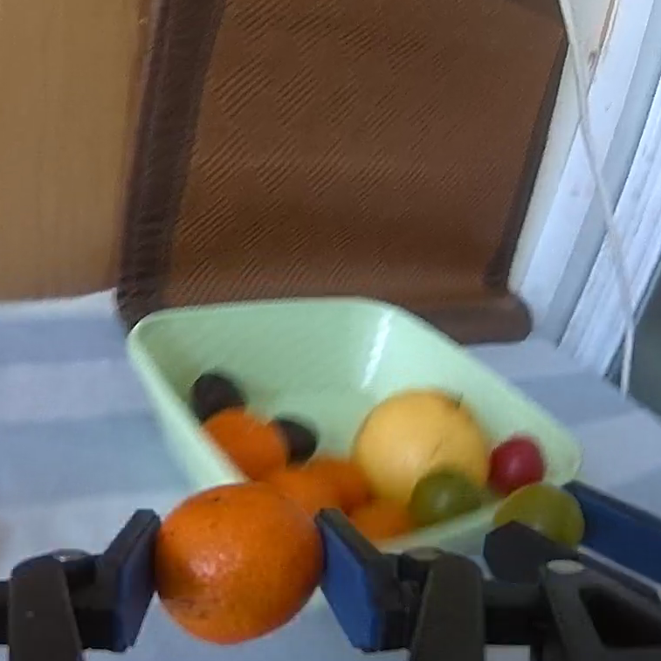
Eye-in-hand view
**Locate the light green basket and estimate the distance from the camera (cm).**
[318, 341], 36.8cm

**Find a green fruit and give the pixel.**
[540, 513]

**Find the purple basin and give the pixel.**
I don't see the purple basin anywhere in the frame.

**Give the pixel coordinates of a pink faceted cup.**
This photo doesn't show any pink faceted cup.

